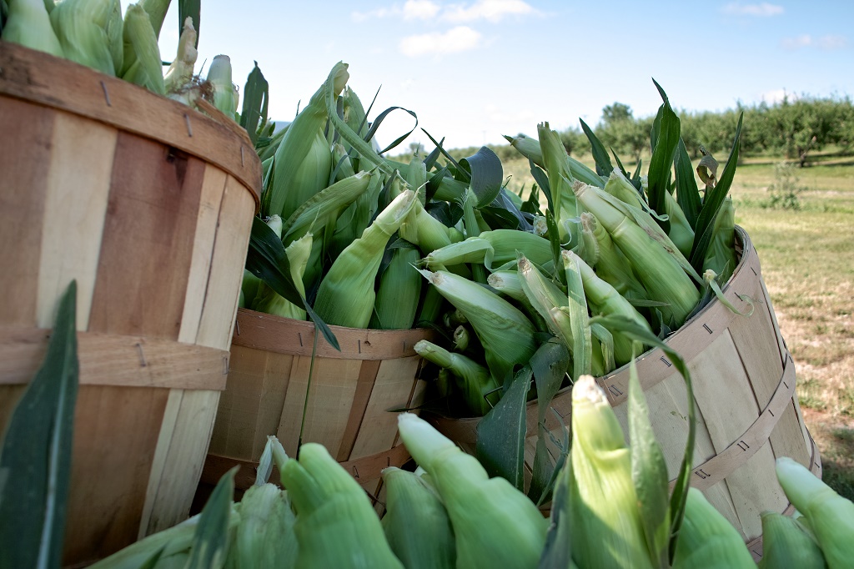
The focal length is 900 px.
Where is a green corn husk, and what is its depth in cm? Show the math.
Pixel: (602, 485)
Edges: (587, 376), (614, 566)
Size in the image = √((614 - 587)² + (566 - 376)²) = 192 px
Real size ≈ 14.8 cm
Depth = focal length · real size / size in the image = 900 · 14.8 / 192 = 69.4 cm
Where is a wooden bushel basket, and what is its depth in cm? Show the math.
Pixel: (722, 401)
Edges: (439, 429), (794, 395)
Size in the image = √((794 - 439)² + (429 - 395)²) = 357 px
Real size ≈ 43.6 cm
Depth = focal length · real size / size in the image = 900 · 43.6 / 357 = 109.9 cm
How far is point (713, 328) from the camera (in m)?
1.078
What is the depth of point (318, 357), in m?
1.037
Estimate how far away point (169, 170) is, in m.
0.748
